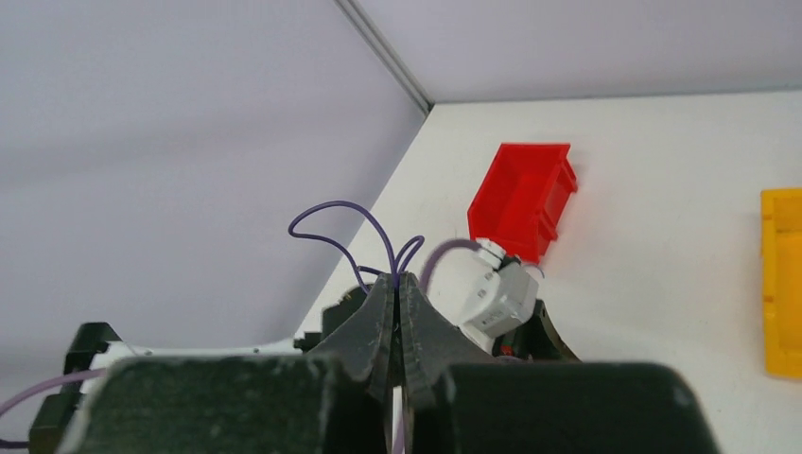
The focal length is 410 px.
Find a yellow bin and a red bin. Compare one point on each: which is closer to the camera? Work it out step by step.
Yellow bin: at (780, 200), depth ≈ 40.7 cm
Red bin: at (527, 188), depth ≈ 69.4 cm
Comparison: 40.7 < 69.4
Closer to the camera: yellow bin
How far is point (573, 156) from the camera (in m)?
0.675
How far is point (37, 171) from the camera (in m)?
0.591
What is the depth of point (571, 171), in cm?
62.2
